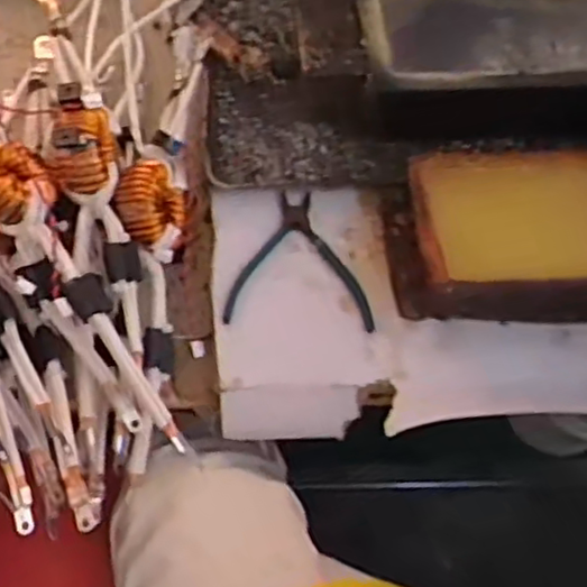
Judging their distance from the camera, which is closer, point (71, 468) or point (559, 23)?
point (71, 468)

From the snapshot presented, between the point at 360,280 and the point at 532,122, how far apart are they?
236mm

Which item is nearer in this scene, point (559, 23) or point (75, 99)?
point (75, 99)

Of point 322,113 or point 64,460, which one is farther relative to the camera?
point 322,113

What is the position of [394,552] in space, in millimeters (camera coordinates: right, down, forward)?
(185, 489, 1466)

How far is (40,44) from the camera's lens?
2.336 feet

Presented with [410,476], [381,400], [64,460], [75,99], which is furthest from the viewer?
[410,476]

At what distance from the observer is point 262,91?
76.2cm

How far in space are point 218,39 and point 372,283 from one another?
0.29 m

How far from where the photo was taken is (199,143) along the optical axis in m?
0.70

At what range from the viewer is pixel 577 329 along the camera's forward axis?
2.208 ft

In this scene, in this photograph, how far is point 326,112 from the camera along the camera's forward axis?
73.4 centimetres

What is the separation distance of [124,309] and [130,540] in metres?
0.18

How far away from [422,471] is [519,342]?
75.7 centimetres

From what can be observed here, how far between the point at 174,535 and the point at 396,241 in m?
0.32

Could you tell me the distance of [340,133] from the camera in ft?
2.41

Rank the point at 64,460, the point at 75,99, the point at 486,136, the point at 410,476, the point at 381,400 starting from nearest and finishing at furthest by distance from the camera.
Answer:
the point at 64,460, the point at 75,99, the point at 381,400, the point at 486,136, the point at 410,476

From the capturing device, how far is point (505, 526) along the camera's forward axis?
1.36 metres

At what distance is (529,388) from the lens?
68.0cm

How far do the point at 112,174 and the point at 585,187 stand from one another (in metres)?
0.40

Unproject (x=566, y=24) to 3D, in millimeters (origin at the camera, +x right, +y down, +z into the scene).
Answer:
(271, -272, 775)

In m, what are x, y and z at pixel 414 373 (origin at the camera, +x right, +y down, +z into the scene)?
(0.097, 0.064, 0.629)

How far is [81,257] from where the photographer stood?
1.956 ft
